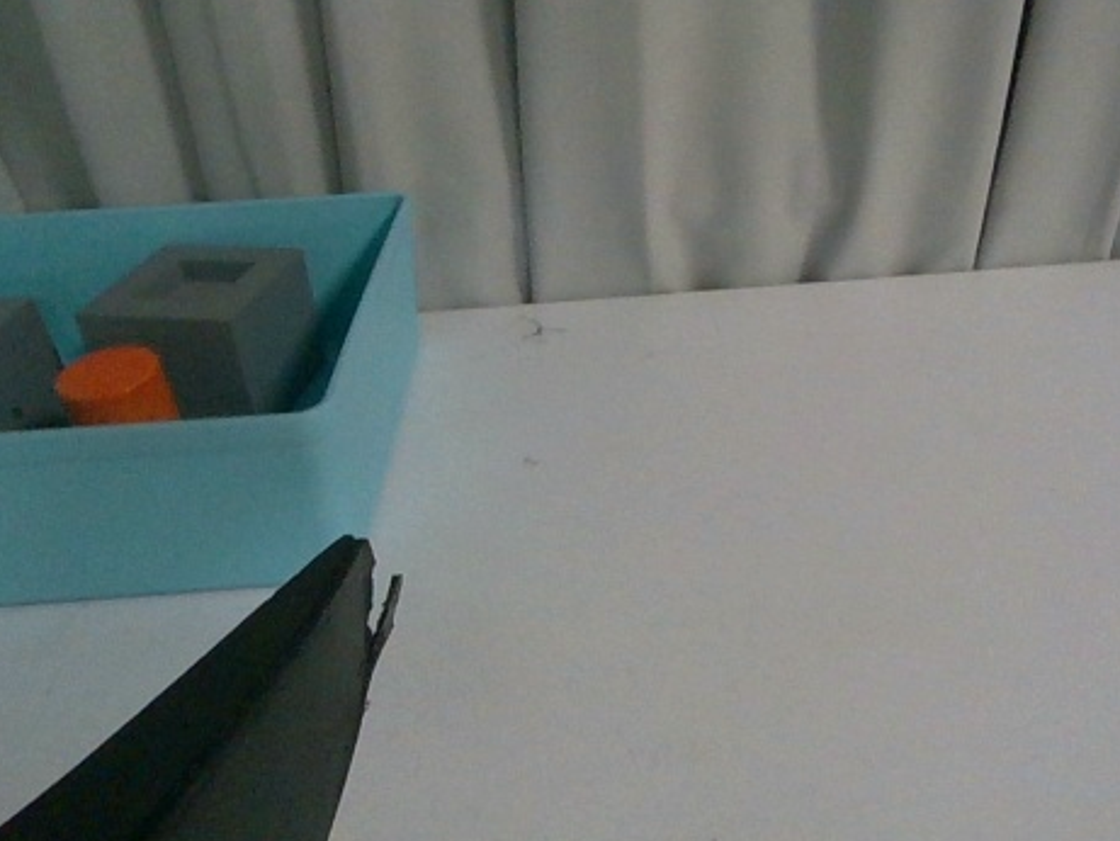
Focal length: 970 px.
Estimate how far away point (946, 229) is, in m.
0.697
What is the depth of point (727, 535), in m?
0.490
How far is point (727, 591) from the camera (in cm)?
45.7
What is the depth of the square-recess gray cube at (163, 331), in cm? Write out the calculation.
True size ≈ 12.2 cm
Opposite edges: (83, 331), (312, 331)
Size in the image = 312 - 83 = 229 px
Distance from the camera = focal length * true size / size in the image = 970 * 12.2 / 229 = 51.7 cm
